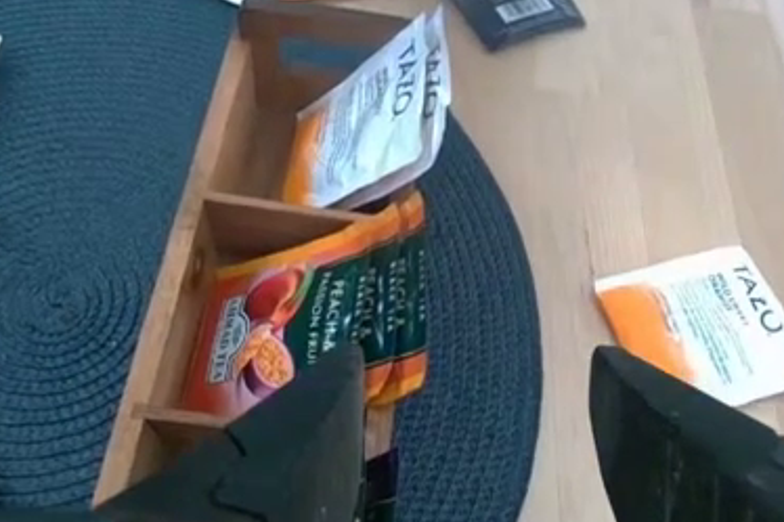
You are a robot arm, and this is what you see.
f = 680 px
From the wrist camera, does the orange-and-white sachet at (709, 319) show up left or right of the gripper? right
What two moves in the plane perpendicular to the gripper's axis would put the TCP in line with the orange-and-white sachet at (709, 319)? right by 115 mm, then down by 63 mm
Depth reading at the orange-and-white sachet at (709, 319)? 289 mm
